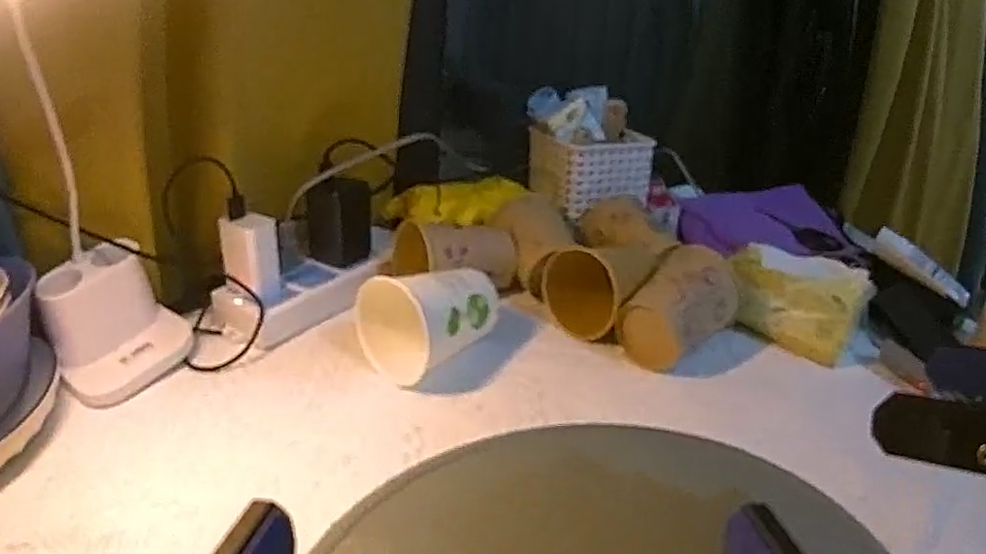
What's the physical length of the white cup at x=412, y=323? A rough figure will do. Answer in a sentence.
At full length, the white cup at x=412, y=323 measures close to 10cm.

the white basket at x=569, y=174 vs the white cup at x=412, y=323, which is further away
Answer in a sentence.
From the camera's viewpoint, the farther of the white basket at x=569, y=174 and the white cup at x=412, y=323 is the white basket.

Please check if the white cup at x=412, y=323's width goes beyond 3cm. Reply YES or NO.
YES.

